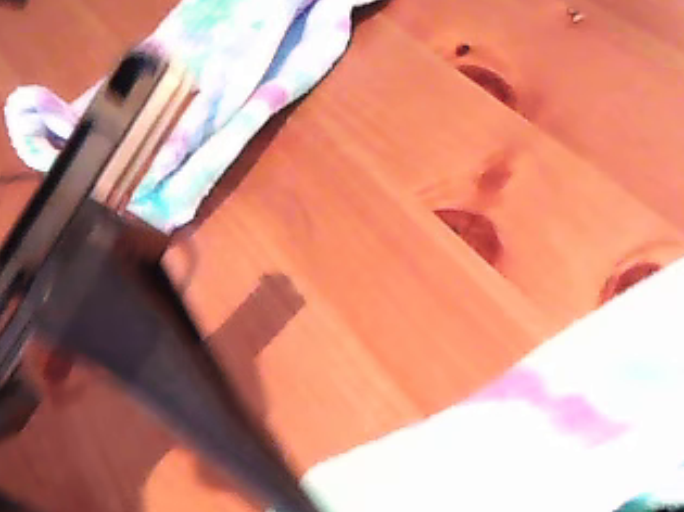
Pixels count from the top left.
<question>Depth to pixel (622, 402), please.
[1] 233 millimetres
[2] 428 millimetres</question>
<answer>1</answer>
<question>What's the range from the camera to pixel (389, 309)?
[1] 215 millimetres
[2] 149 millimetres
[3] 309 millimetres
[4] 445 millimetres</question>
<answer>3</answer>
<question>Find which of pixel (350, 46) and pixel (87, 400) lies farther from the camera.
[1] pixel (87, 400)
[2] pixel (350, 46)</question>
<answer>2</answer>
<question>Would you say pixel (311, 456) is behind pixel (315, 510), depth-wise, from the camera's view?
[1] No
[2] Yes</question>
<answer>2</answer>
